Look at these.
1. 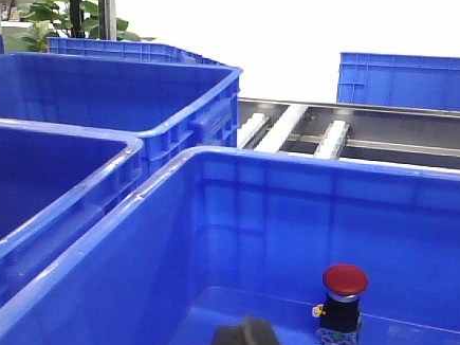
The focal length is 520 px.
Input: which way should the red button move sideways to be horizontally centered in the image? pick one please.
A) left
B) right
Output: A
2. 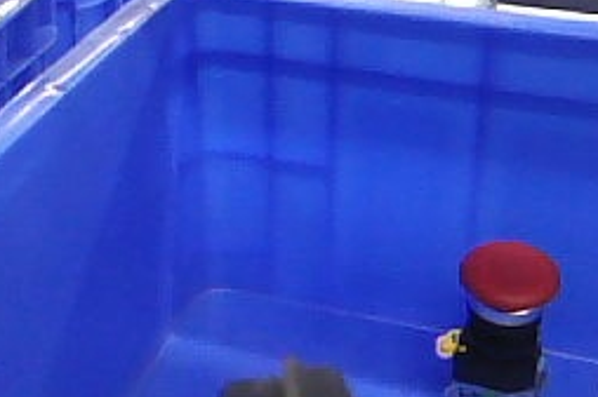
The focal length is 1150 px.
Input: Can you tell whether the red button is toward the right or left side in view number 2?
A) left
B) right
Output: B
